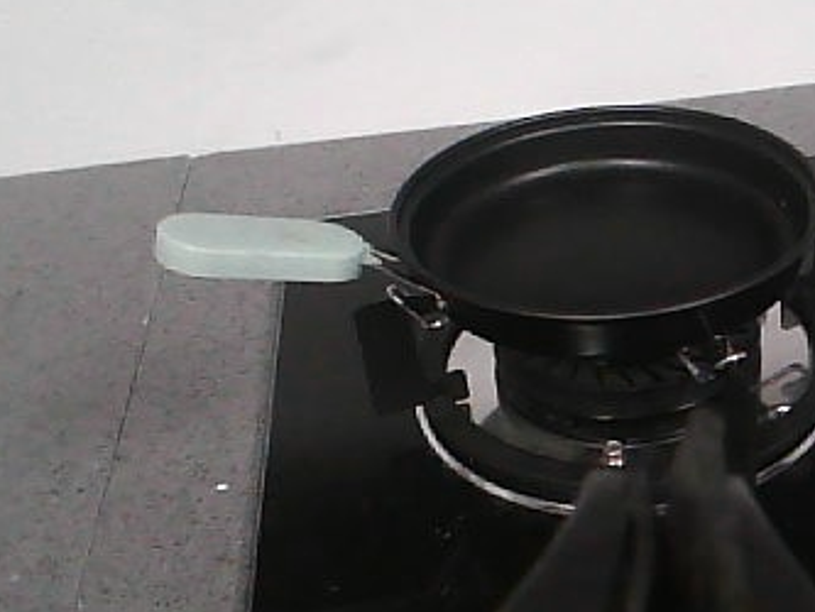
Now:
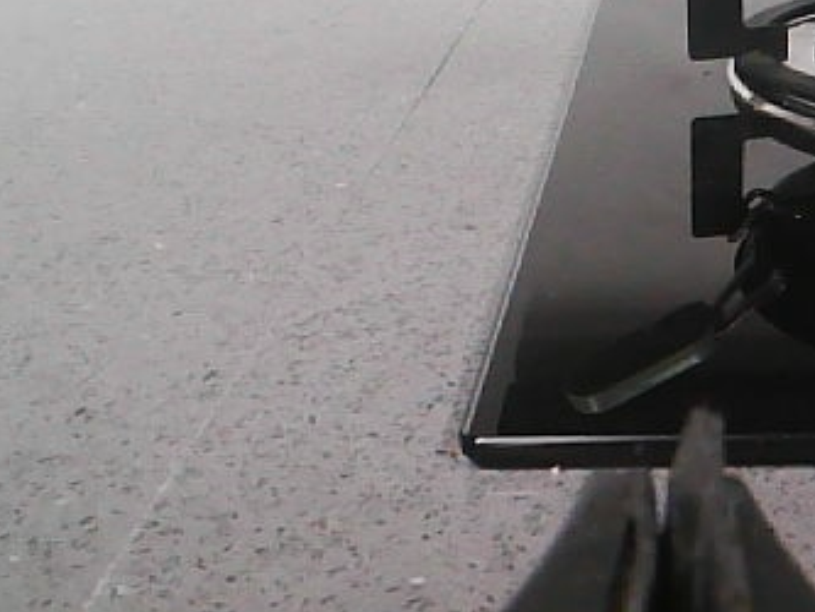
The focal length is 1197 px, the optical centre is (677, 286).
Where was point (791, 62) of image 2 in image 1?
[473, 401]
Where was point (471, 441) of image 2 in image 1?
out of view
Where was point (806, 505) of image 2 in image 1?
out of view
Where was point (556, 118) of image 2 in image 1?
[255, 482]
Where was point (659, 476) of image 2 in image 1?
out of view
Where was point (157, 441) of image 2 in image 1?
out of view
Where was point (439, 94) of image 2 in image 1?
[131, 450]
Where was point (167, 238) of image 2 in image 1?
out of view
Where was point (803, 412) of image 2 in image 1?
out of view
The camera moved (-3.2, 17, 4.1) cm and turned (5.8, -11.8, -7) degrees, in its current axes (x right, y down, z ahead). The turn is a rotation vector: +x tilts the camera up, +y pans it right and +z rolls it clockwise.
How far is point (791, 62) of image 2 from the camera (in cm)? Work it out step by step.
In image 1: (473, 401)
Lens distortion: small
Corrected for the turn = (473, 401) rotated by (-5.8, 11.8, 7) degrees = (700, 512)
Disparity in y = 512 - 62 = 450 px
Pixels from centre = 512 - 286 = 226 px
Depth = (focal length · move down - pixels from centre · move ahead) / disparity = (1197 · 17 - 226 · 4.1) / 450 = (20349 - 926.6) / 450 = 19422.4 / 450 = 43.2 cm
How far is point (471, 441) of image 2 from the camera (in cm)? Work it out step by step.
In image 1: out of view, so can't triangulate
Depth by eye ≈ 25.3 cm
